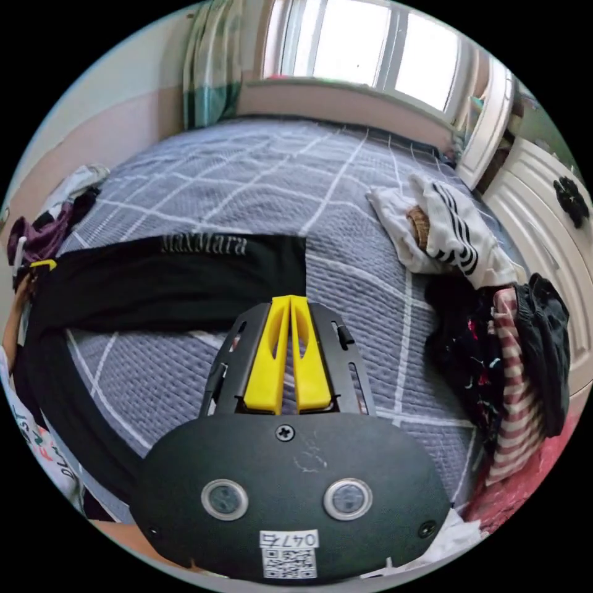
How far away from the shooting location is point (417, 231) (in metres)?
0.265

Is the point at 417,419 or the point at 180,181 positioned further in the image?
the point at 180,181

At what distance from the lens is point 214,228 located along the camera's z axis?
0.279 meters

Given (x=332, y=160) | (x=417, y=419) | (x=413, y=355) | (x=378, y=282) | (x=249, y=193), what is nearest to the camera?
(x=417, y=419)

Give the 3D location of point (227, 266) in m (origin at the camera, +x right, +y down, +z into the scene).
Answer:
(-0.101, -0.048, 0.237)

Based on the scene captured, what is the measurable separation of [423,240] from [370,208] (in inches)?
5.82

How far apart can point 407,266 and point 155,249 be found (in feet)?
1.465

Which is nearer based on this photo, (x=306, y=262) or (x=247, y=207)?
(x=306, y=262)

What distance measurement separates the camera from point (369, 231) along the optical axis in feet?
0.984

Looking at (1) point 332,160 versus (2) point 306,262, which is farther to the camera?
(1) point 332,160

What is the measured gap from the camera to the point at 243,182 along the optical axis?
0.374 m

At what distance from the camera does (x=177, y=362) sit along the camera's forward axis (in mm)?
171

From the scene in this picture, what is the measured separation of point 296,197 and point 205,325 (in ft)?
1.022

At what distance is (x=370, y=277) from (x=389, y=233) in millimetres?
135

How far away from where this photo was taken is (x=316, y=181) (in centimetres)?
38.6

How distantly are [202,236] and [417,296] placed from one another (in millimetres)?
364

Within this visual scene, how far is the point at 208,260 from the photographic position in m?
0.240

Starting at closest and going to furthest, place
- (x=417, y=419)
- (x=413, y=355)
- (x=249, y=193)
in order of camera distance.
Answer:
(x=417, y=419) → (x=413, y=355) → (x=249, y=193)

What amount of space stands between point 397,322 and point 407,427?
139mm

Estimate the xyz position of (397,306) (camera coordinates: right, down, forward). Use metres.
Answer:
(0.148, 0.009, 0.231)

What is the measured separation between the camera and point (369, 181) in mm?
426

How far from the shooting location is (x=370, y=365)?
183mm

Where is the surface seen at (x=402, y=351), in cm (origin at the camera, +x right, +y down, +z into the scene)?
(13.9, 6.8, 19.8)
